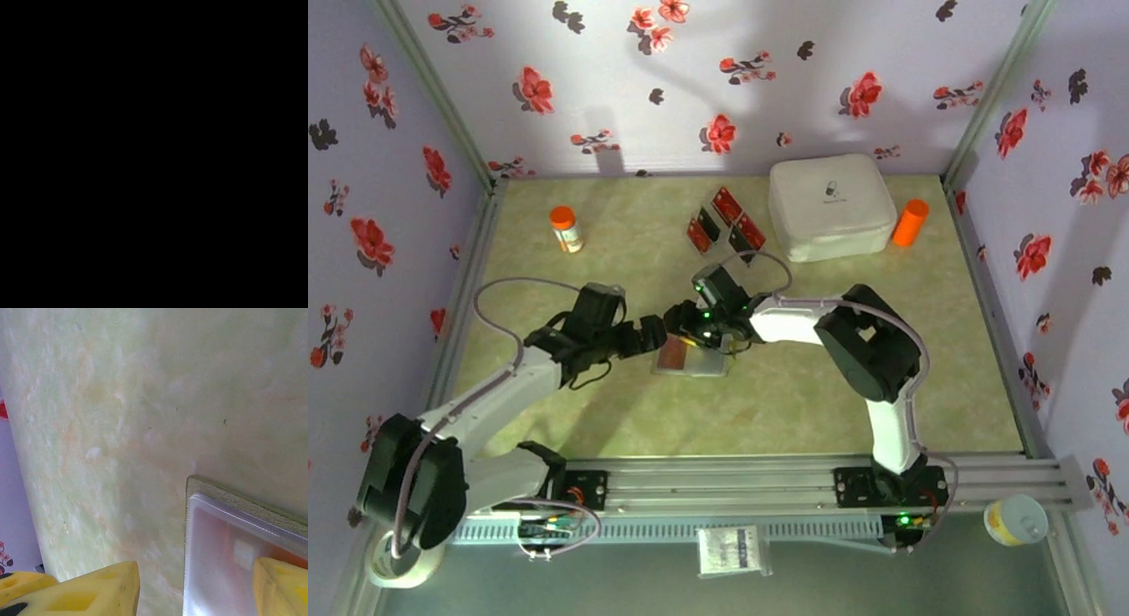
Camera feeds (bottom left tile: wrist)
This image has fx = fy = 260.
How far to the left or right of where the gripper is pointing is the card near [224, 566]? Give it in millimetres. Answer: 13 millimetres right
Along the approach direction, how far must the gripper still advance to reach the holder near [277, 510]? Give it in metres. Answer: around 0.011 metres
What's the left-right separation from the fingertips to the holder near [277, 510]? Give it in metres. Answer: 0.030 metres right
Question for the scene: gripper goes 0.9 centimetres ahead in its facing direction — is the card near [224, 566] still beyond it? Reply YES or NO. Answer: YES
